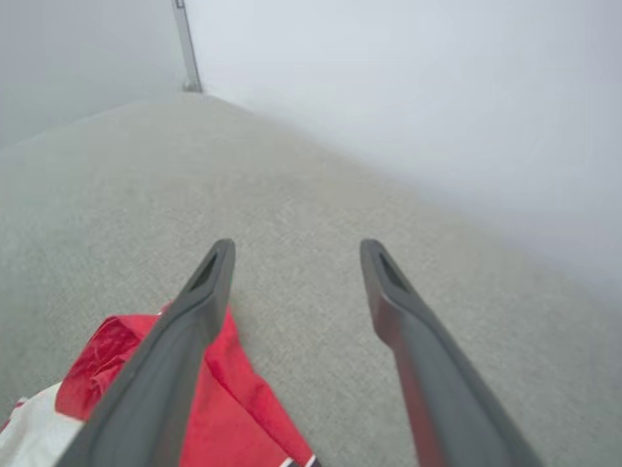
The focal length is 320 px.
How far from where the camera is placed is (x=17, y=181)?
1.253ft

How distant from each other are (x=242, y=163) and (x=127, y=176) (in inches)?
5.85

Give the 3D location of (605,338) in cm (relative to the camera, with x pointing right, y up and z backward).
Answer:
(25.2, -9.0, -27.5)

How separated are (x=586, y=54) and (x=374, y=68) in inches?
11.28

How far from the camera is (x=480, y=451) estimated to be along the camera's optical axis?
5.4 cm

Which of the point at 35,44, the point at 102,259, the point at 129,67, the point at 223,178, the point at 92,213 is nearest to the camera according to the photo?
the point at 102,259

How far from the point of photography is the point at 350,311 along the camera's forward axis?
268 millimetres

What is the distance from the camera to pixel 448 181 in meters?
0.542

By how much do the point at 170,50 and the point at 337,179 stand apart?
77.6 centimetres

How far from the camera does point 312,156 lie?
1.519ft

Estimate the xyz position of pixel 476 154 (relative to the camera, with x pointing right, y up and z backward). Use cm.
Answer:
(25.0, 12.0, -49.0)

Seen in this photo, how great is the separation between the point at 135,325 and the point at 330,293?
0.512 feet

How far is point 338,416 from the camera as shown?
0.211m

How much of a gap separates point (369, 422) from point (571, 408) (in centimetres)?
14.7

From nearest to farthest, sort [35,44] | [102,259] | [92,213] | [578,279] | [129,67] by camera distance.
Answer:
[102,259] < [92,213] < [578,279] < [35,44] < [129,67]

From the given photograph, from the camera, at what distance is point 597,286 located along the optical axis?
1.498ft

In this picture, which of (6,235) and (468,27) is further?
(468,27)

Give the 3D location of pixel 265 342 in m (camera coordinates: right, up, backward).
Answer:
(-0.036, -0.084, -0.244)

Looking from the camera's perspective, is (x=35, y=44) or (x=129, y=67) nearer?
(x=35, y=44)

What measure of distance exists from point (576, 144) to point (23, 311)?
0.626m

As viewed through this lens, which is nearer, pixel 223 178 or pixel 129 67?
pixel 223 178

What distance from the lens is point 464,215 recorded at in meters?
0.550

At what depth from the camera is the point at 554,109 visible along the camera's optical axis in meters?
0.398
